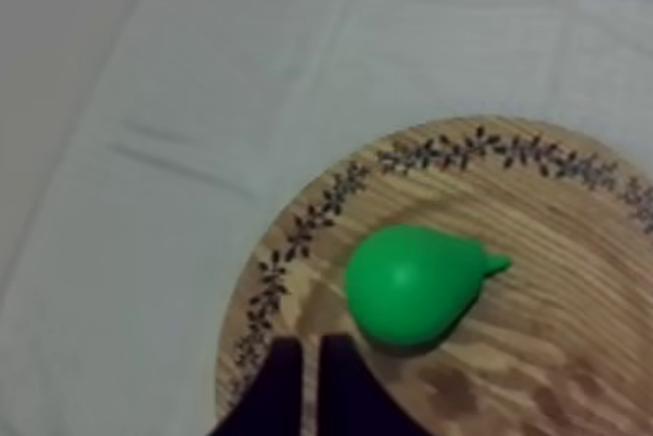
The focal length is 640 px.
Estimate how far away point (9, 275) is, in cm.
55.2
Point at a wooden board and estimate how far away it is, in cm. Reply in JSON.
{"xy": [573, 389], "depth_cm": 33.9}
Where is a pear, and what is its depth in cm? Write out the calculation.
Pixel: (418, 269)
Opposite edges: (364, 331), (452, 235)
Apparent size = √((452 − 364)² + (331 − 235)²) = 130 px
Actual size ≈ 7.6 cm
Depth = focal length × actual size ÷ apparent size = 640 × 7.6 ÷ 130 = 37.4 cm
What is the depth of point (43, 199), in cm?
56.8
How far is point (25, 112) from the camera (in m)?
0.547
